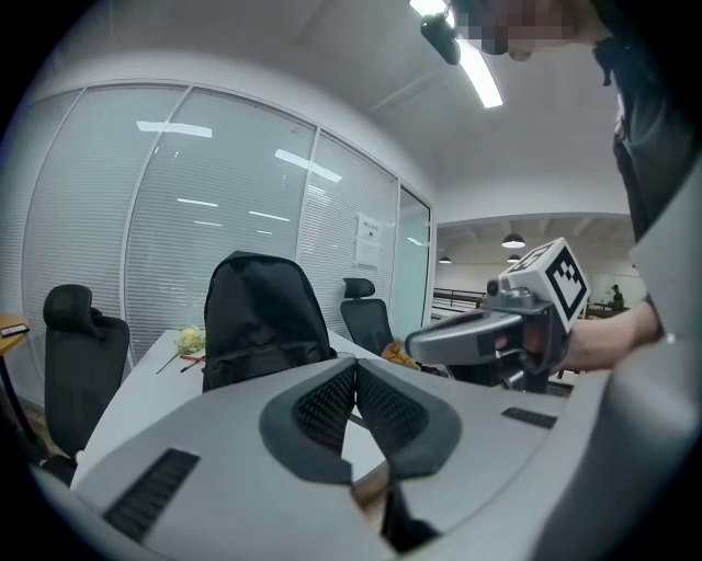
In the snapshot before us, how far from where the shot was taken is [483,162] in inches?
72.50

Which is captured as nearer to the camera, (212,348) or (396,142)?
(212,348)

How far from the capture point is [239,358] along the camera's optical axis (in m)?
0.272

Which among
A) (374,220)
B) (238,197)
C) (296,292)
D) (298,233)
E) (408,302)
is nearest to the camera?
(296,292)

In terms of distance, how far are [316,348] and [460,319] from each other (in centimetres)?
28.3

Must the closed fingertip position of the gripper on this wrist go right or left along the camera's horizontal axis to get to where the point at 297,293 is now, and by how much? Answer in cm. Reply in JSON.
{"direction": "left", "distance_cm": 13.2}

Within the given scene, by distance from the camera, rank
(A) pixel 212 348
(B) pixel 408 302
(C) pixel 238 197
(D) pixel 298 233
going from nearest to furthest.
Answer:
(A) pixel 212 348, (C) pixel 238 197, (D) pixel 298 233, (B) pixel 408 302

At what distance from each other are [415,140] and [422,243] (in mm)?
1613

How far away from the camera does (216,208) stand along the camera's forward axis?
773 millimetres

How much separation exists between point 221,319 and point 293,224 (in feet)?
3.175

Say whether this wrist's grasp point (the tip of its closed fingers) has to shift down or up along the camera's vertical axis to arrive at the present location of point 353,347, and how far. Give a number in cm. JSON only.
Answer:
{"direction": "down", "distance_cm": 31.3}

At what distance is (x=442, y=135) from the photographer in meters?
1.827

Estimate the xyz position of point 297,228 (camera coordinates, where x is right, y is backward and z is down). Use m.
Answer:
(-0.393, -1.118, -0.363)

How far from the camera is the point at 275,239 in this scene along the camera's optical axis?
40.41 inches

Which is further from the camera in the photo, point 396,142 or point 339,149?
point 396,142

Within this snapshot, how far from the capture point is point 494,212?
1798 mm

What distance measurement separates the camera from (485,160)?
1.806m

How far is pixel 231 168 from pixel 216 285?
3.291 ft

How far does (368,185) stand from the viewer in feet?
5.008

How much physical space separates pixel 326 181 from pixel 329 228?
0.403 metres

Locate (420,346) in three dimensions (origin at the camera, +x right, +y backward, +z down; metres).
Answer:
(0.056, -0.125, 0.056)

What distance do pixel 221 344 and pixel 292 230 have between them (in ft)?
3.214

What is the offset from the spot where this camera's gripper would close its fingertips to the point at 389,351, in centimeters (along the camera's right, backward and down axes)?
(27.0, -106.4, 49.1)

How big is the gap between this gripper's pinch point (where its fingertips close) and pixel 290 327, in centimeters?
28.1

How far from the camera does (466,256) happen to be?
3.441 metres

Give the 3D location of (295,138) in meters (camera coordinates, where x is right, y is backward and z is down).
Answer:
(-0.449, -1.026, -1.105)
